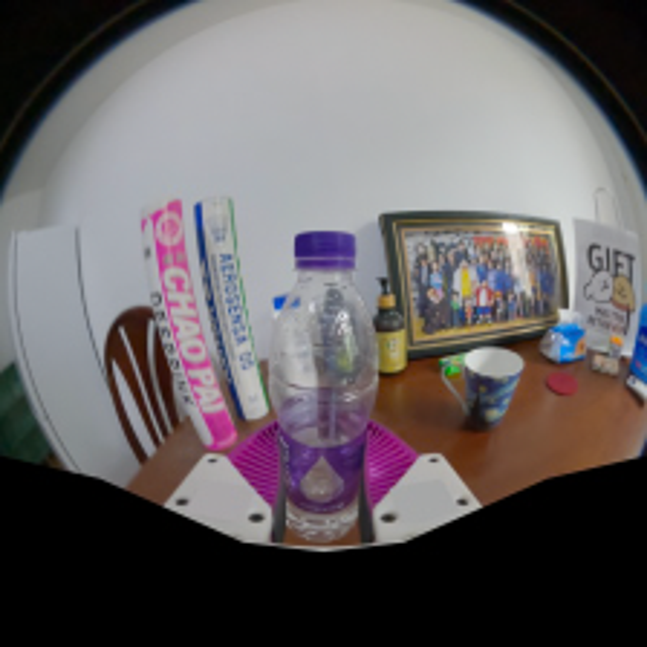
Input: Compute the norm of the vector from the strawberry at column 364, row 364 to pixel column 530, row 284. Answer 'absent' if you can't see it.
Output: absent
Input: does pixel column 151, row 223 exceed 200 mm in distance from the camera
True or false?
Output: True
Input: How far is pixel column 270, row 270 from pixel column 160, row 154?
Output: The distance is about 579 mm.
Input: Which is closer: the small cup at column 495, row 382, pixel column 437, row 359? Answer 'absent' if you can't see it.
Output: The small cup at column 495, row 382, I think.
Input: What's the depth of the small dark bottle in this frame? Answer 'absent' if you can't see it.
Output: About 487 mm from the camera.
